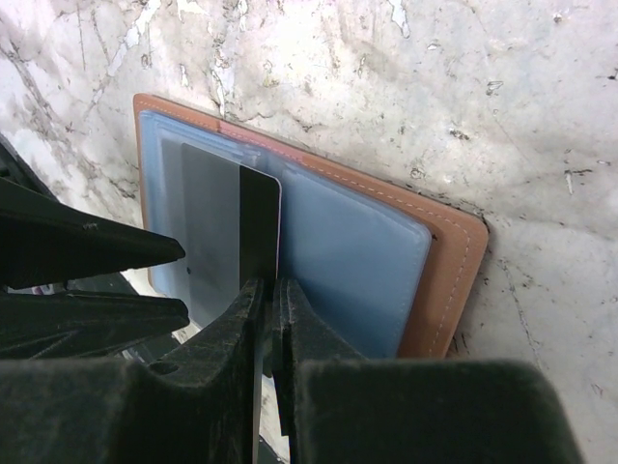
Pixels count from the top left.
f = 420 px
<question>Would the gripper fingertips undershoot the grey card located at (213, 222) given a forward move of 5 cm?</question>
<answer>no</answer>
<question>The grey card located at (213, 222) is fixed in place. Closer to the camera or farther from it: which way does the wallet located at (450, 261) have to go to reach it?</question>
<answer>farther</answer>
<question>The wallet located at (450, 261): which way does the grey card located at (213, 222) have to move to get there, right or left?</question>
<answer>right</answer>
